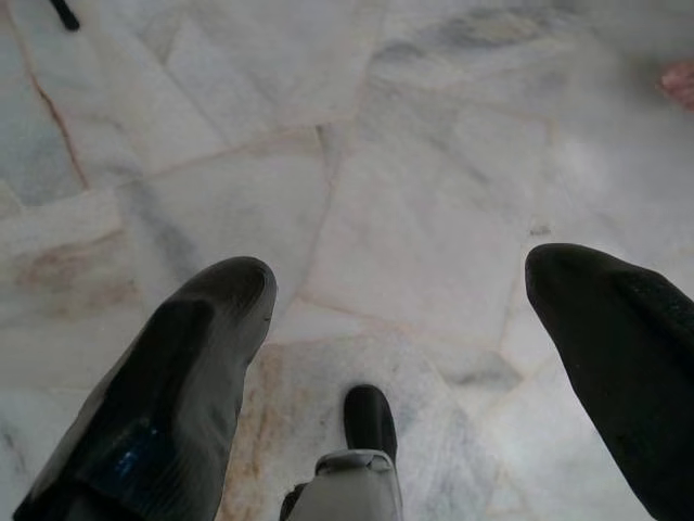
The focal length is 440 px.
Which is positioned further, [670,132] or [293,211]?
[670,132]

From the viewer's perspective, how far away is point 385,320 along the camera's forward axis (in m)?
0.665

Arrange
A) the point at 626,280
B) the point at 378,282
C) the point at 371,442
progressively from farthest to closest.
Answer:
the point at 378,282 → the point at 371,442 → the point at 626,280

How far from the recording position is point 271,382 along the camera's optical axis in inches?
25.68

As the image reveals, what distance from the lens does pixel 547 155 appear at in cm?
70.9

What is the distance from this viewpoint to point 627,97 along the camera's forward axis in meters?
0.783

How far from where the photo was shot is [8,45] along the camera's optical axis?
2.536 feet

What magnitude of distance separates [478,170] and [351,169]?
0.666ft

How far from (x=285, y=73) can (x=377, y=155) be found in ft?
0.692

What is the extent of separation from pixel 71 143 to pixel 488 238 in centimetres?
69.6

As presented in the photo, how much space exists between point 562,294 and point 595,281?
1.1 centimetres

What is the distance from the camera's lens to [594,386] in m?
0.077

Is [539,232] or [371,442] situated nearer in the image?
[371,442]

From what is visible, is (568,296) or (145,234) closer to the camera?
(568,296)

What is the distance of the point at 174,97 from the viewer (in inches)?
28.59

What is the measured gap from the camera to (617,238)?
69.2 cm

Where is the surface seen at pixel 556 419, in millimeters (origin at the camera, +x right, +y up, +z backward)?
(309, -239, -644)

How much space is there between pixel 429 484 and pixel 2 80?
963mm

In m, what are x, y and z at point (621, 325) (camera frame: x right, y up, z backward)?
(0.043, -0.010, -0.068)

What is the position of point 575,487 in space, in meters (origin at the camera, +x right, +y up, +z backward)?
(0.330, -0.333, -0.633)

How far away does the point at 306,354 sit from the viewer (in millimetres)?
658

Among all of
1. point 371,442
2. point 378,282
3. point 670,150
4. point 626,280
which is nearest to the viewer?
point 626,280

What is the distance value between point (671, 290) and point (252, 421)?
2.140 feet
